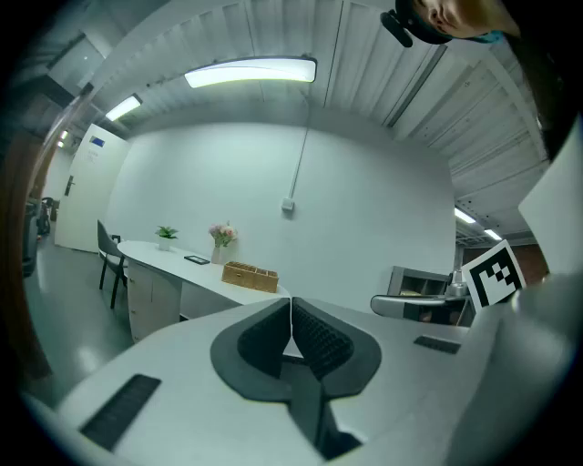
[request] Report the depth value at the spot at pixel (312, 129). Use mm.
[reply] 1244
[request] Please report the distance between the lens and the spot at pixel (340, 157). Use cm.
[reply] 119.5
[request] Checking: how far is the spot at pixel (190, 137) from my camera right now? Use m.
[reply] 1.307
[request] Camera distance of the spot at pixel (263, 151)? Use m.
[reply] 1.223
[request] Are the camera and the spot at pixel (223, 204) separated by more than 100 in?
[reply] No
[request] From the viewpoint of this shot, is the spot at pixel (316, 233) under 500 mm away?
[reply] No
